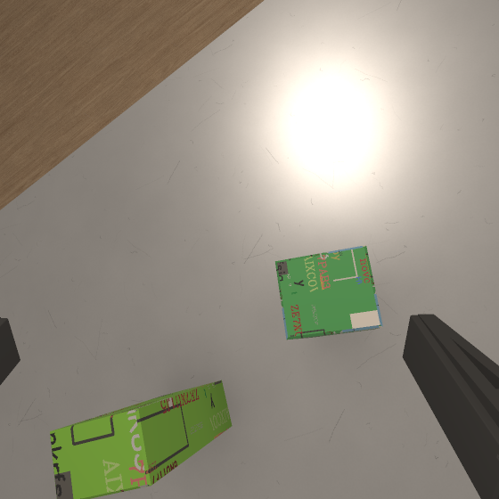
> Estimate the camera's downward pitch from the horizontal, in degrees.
71
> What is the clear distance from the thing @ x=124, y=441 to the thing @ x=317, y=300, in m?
0.053
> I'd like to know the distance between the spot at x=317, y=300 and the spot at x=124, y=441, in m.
0.079
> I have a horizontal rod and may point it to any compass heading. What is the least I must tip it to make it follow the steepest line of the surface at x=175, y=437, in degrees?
90
